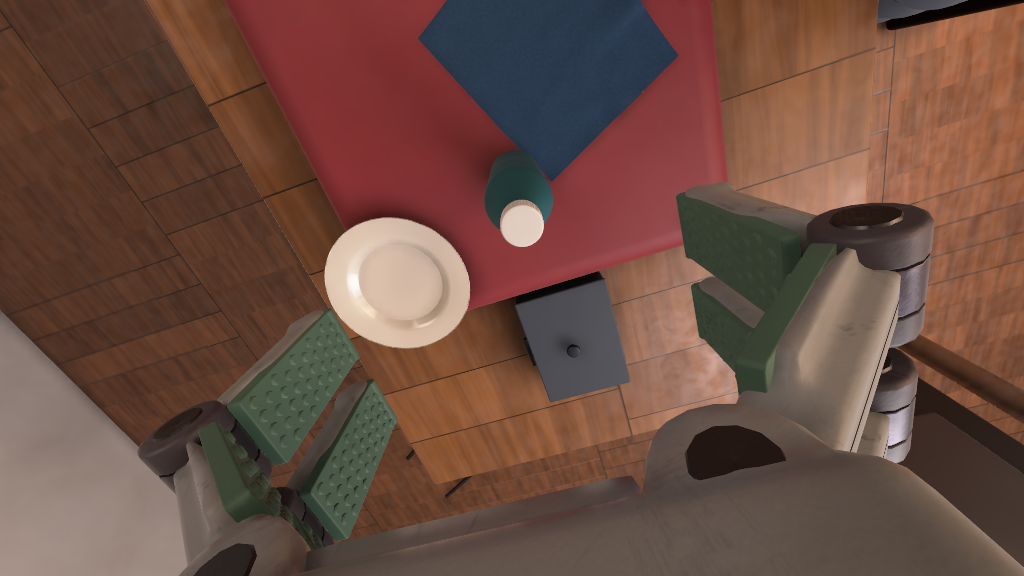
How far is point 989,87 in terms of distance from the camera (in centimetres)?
118.5

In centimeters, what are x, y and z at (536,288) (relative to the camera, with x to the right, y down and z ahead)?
(3.3, 0.1, 52.1)

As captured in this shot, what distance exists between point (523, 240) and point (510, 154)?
0.173 m

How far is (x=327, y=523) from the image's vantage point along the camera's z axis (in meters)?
0.101

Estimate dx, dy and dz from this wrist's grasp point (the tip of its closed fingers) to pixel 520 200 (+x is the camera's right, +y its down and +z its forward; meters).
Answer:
(0.003, -0.068, 0.122)

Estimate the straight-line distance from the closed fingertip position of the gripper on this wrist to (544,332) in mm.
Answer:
430

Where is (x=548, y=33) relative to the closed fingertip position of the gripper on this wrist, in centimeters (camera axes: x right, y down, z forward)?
(3.5, -26.7, 25.7)

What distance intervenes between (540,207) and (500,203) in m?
0.029

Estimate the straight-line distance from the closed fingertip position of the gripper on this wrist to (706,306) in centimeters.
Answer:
5.8

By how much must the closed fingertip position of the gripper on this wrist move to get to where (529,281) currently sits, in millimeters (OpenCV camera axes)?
(21, -20, 374)

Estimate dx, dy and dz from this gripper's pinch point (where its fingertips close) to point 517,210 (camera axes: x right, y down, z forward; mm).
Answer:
(1, -59, 111)

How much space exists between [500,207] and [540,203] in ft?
0.097

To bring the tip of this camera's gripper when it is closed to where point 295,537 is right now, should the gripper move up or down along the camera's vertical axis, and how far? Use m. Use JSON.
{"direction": "down", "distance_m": 0.019}

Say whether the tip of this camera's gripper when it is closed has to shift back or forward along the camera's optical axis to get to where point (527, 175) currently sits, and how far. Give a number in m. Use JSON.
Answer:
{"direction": "forward", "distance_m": 0.162}

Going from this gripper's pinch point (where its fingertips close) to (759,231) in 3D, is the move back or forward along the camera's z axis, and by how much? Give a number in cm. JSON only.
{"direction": "back", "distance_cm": 5.3}

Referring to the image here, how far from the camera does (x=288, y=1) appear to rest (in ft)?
1.222

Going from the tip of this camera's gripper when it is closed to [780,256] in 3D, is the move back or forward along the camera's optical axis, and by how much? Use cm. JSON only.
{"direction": "back", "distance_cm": 5.7}

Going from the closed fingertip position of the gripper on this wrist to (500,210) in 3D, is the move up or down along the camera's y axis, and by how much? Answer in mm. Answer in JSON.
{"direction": "up", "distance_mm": 68}

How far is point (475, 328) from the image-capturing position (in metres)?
0.615

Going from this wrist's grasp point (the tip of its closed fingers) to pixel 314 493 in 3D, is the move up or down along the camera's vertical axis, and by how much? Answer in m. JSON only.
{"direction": "down", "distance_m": 0.041}
